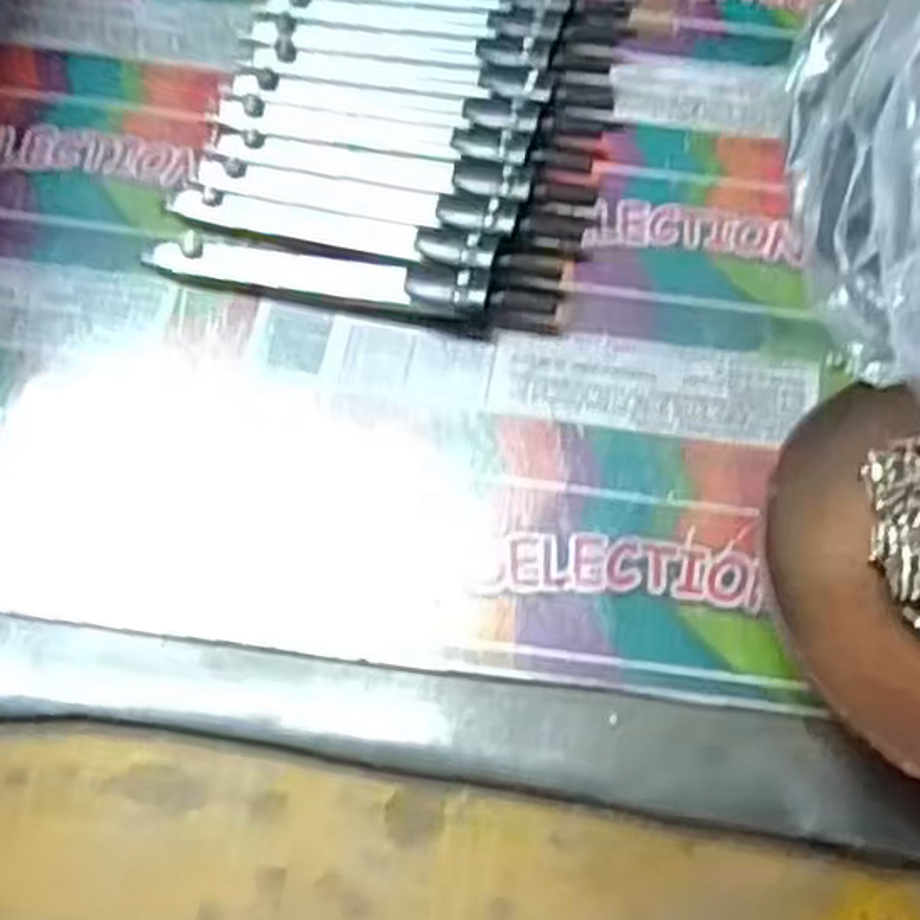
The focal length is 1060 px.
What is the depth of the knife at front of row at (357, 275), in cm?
29.2
